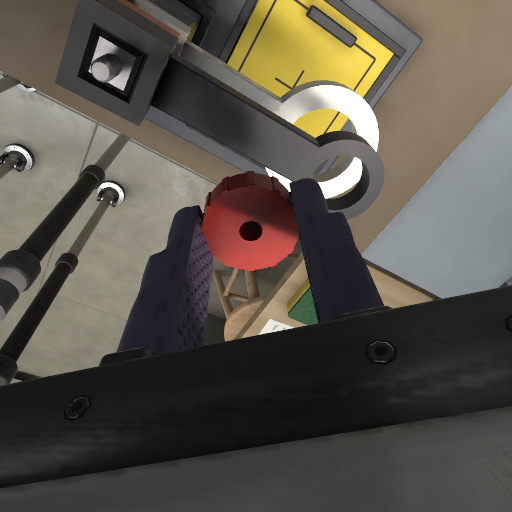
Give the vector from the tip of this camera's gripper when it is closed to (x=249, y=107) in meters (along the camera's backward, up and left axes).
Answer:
(-0.020, 0.050, 0.001)

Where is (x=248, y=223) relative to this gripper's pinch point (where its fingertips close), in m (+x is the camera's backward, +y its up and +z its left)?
(-0.004, -0.003, 0.001)

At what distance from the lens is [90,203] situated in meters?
1.416

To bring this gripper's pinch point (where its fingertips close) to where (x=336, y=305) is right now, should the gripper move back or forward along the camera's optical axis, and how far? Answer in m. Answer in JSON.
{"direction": "back", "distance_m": 0.066}

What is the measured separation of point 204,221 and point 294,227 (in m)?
0.033

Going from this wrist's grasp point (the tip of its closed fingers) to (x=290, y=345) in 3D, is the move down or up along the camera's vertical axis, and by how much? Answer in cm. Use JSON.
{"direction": "down", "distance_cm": 3.1}

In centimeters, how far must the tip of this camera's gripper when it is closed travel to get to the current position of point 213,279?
150.3

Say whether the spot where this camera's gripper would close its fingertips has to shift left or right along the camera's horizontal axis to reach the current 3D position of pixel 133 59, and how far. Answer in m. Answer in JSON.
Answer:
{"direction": "left", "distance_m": 0.045}

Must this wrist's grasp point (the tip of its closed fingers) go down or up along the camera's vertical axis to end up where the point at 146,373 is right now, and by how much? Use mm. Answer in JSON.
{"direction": "down", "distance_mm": 37}

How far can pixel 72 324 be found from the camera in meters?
1.761

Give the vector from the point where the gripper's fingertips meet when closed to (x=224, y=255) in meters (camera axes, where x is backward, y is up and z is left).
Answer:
(0.003, -0.016, 0.010)

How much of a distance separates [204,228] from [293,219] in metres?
0.033

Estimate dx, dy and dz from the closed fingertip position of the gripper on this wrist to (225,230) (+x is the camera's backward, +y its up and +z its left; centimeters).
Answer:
(0.9, -0.7, 0.9)

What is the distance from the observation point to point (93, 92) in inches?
5.99

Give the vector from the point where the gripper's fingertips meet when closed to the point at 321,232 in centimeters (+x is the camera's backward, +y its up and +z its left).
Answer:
(4.2, -0.9, -2.1)

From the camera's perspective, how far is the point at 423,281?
564 mm

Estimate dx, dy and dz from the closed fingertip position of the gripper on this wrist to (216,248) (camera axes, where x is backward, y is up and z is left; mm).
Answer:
(5, -13, 13)

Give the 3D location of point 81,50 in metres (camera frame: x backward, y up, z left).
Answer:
(-0.144, 0.077, 0.065)

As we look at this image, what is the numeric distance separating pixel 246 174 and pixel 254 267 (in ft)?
0.120

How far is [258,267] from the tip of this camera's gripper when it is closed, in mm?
21
